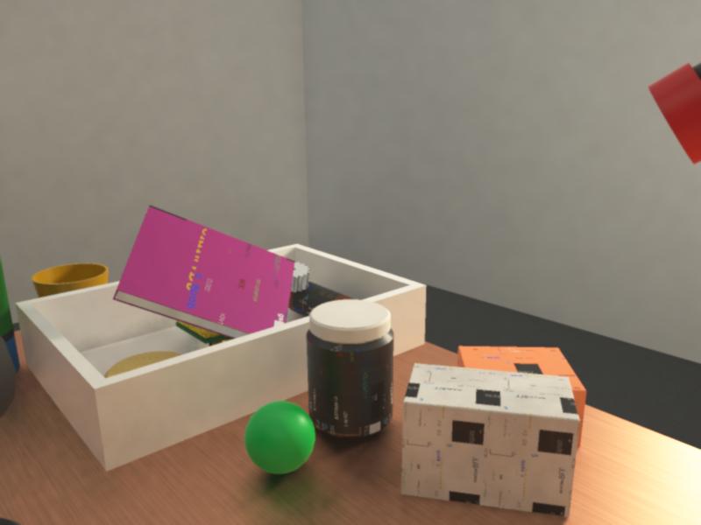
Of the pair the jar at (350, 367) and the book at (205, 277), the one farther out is the book.
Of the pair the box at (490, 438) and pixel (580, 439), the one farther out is pixel (580, 439).
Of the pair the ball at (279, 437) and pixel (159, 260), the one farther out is pixel (159, 260).
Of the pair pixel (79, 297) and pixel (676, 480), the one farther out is pixel (79, 297).
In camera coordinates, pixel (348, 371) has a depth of 50.5 centimeters.
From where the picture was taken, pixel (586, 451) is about 50.9 centimeters away.
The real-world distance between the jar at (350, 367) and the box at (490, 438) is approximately 13.2 centimeters.
